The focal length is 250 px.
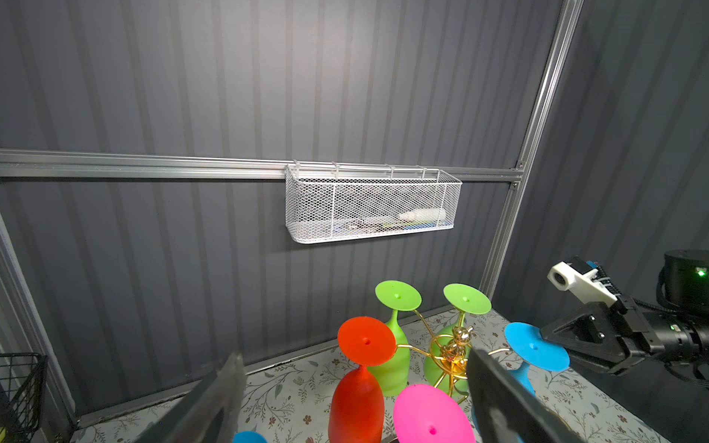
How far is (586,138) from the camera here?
0.69 metres

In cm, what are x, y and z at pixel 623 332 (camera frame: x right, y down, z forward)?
(33.4, 12.9, 30.9)

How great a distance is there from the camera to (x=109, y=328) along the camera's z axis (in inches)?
18.99

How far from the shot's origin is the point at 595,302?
345mm

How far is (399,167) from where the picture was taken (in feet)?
2.04

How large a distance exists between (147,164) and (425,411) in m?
0.51

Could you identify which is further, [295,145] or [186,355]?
[186,355]

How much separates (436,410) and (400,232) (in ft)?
1.10

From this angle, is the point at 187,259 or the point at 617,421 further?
the point at 617,421

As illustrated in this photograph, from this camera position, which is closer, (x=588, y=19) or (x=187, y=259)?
(x=187, y=259)

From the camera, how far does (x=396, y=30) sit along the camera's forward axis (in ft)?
1.70

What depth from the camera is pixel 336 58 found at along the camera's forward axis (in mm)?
491

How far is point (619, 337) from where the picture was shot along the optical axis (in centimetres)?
30.8

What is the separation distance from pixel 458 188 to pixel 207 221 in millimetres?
541

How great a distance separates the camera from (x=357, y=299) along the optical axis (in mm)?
735

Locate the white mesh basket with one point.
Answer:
(307, 206)

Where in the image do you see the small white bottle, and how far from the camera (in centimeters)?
[422, 214], 56.8 centimeters

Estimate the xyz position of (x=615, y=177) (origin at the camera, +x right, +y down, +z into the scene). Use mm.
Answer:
(673, -107, 640)

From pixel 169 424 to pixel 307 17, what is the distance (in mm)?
549
